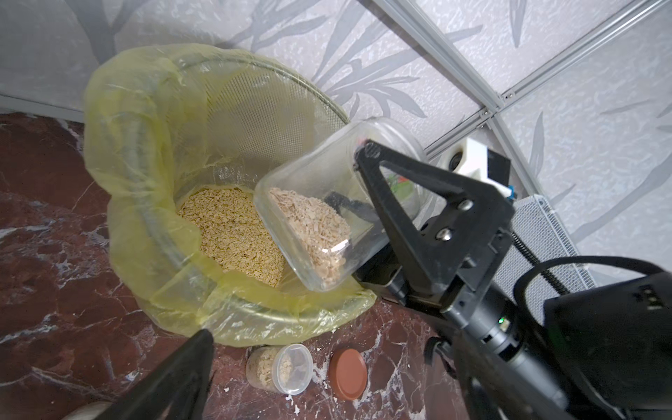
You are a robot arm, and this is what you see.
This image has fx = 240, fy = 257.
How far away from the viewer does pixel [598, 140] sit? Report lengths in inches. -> approximately 21.0 inches
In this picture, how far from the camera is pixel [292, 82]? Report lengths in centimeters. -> approximately 28.7 centimeters
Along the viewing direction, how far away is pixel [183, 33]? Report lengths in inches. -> approximately 13.4 inches
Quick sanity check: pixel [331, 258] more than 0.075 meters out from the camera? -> yes
